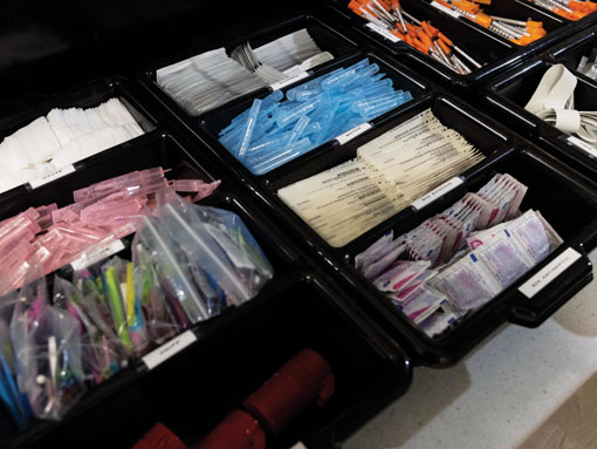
what length is the white label holder @ (x=549, y=272)
[a] 37 millimetres
[b] 63 millimetres
Answer: [b] 63 millimetres
Jaw opening for the red plastic object @ (x=292, y=390)?
[a] 39 millimetres
[b] 9 millimetres
[c] 19 millimetres
[d] 83 millimetres
Answer: [a] 39 millimetres
From where this photo was taken, how far away is the black plastic tray @ (x=501, y=154)?
[a] 2616 millimetres
[b] 428 millimetres
[c] 1431 millimetres
[d] 783 millimetres
Answer: [d] 783 millimetres
Estimate how far from the lens the red plastic object @ (x=292, y=390) is.
[a] 2423 millimetres
[b] 635 millimetres
[c] 325 millimetres
[d] 1241 millimetres
Answer: [b] 635 millimetres
